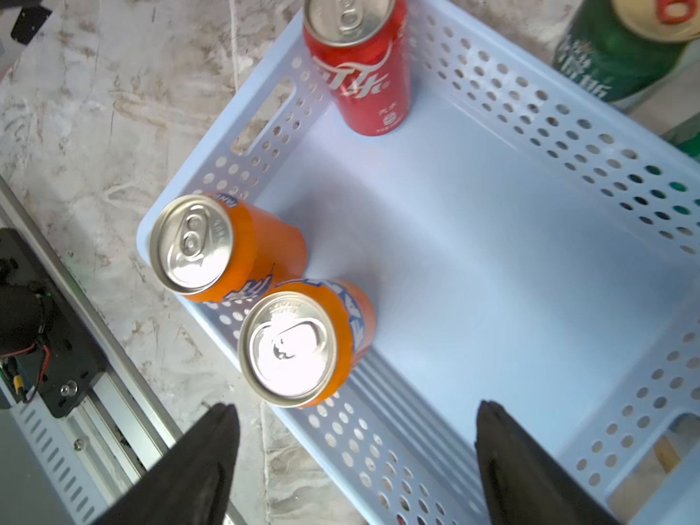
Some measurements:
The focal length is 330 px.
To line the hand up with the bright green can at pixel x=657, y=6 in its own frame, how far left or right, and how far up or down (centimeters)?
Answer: Right 14.2cm and up 11.0cm
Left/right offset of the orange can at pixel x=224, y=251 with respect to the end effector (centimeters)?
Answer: Left 7.7cm
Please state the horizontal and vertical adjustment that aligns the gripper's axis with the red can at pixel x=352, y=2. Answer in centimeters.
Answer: Left 0.5cm and up 11.6cm
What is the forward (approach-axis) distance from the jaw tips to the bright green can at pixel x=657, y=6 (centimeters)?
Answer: Roughly 12.2cm
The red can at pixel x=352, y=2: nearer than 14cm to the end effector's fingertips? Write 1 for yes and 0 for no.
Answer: 0
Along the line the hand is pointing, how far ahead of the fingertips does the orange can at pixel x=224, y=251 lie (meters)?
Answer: Roughly 0.097m
